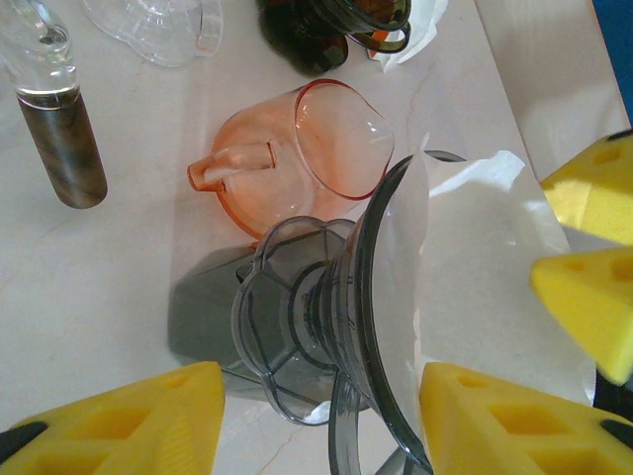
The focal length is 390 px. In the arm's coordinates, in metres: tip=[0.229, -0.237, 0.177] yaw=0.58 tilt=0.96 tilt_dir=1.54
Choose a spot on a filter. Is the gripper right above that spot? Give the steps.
Filter: at (475, 257)
Where the gripper would land: (139, 367)
Error right in the image ≈ 0.063 m
Error up in the image ≈ 0.038 m
Image right, in the arm's axes = (cos(yaw), sin(yaw)) = (cos(0.58), sin(0.58)) = (0.836, 0.548)
Image up, in the arm's axes = (-sin(yaw), cos(yaw)) = (-0.548, 0.836)
Move = error right × image right + error up × image up = 0.063 × (0.836, 0.548) + 0.038 × (-0.548, 0.836) = (0.032, 0.066) m
Goal = tip + move = (0.229, -0.237) + (0.032, 0.066) = (0.261, -0.171) m
Distance to move = √(0.032² + 0.066²) = 0.073 m
Lined up (within 0.02 m)? 0.073 ≥ 0.02, so no
